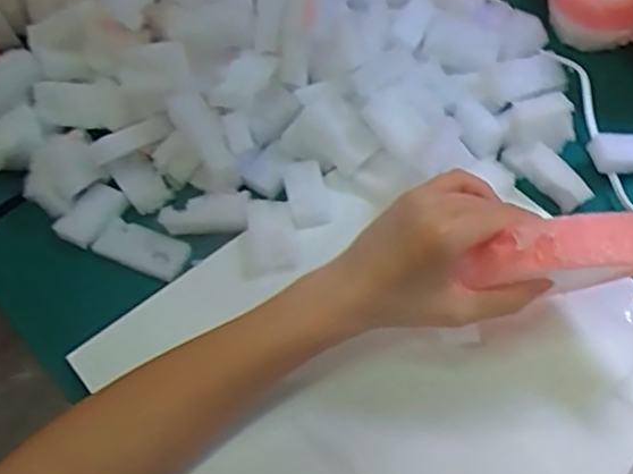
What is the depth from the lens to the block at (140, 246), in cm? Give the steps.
Edges: (101, 233), (184, 265)
Actual span parallel to the image plane ~ 6.1 cm
Span in pixels = sqrt((184 - 101)**2 + (265 - 233)**2) = 89 px
Focal length ~ 670 px
Distance = focal length * actual span / span in pixels = 670 * 6.1 / 89 = 45.9 cm
